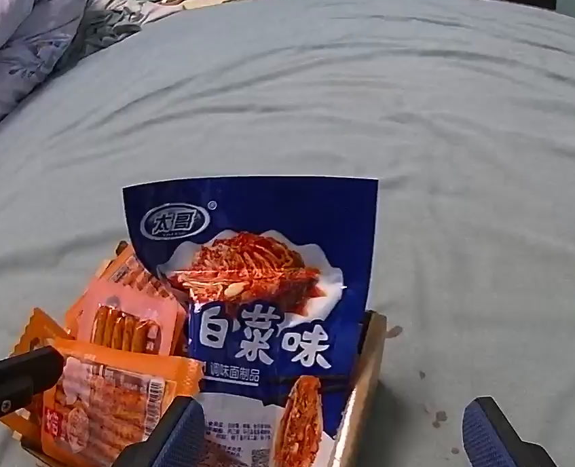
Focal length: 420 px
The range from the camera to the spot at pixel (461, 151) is 39.4 cm.
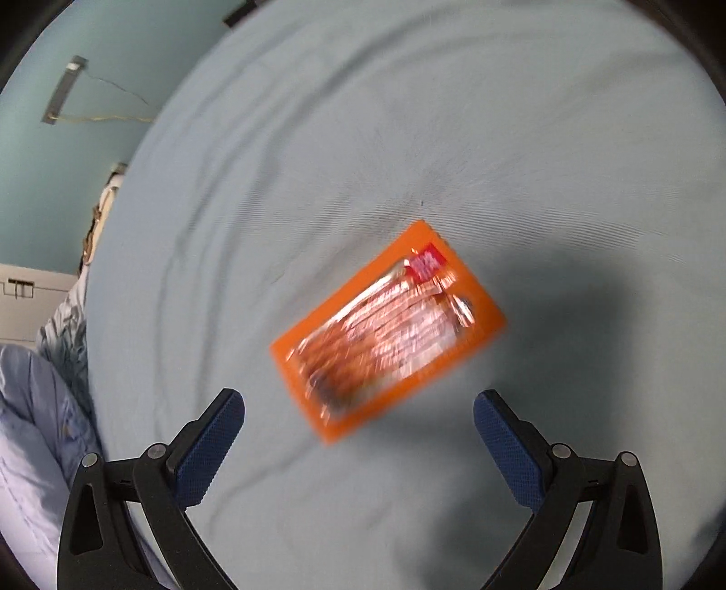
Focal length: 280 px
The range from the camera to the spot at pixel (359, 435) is 13.8 cm.
